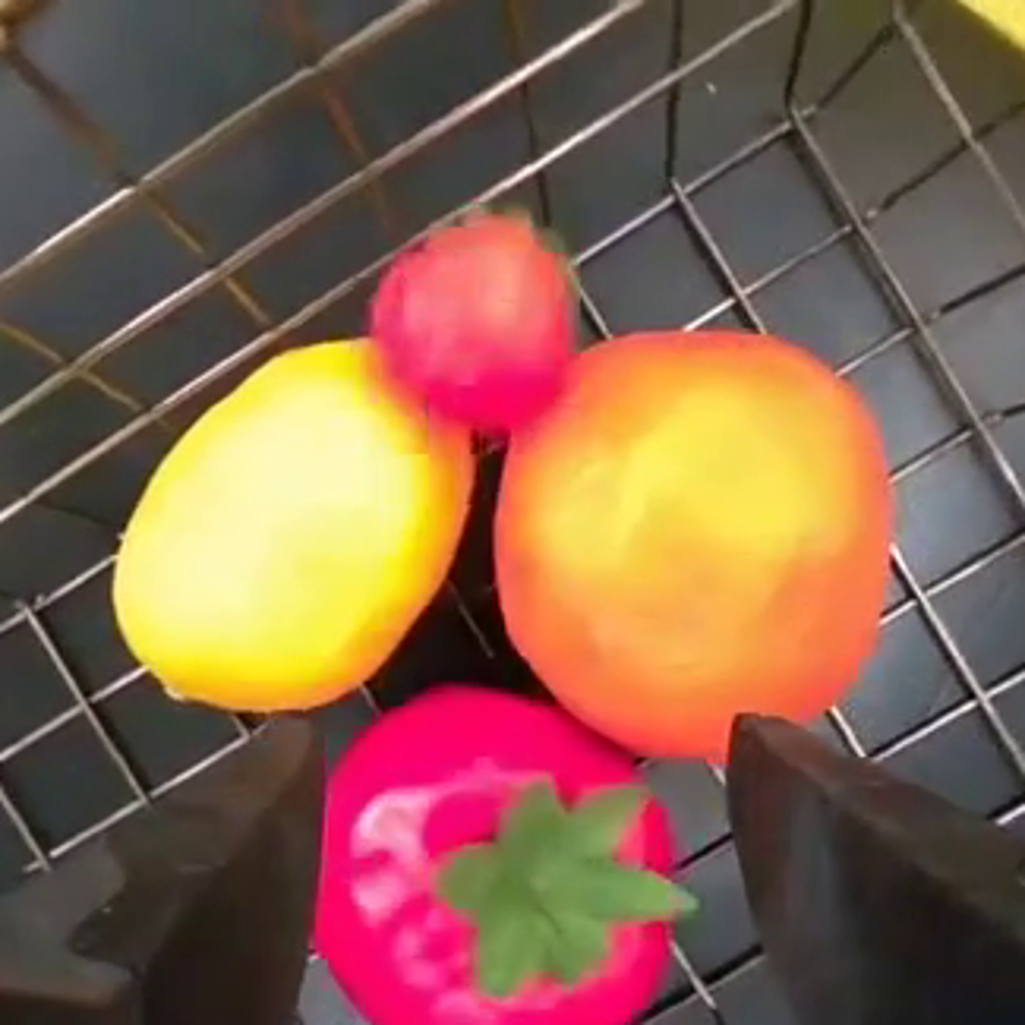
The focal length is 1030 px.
**Question:** How far away from the viewer does the green leafy cap sit (inches)?
**Answer:** Approx. 6.5 inches

**Question:** What's the lemon's width (inches)?
**Answer:** Approx. 2.7 inches

**Question:** How far off is the lemon at (288, 525) from the orange fruit at (698, 537) (inches)?
**Answer:** Approx. 2.7 inches

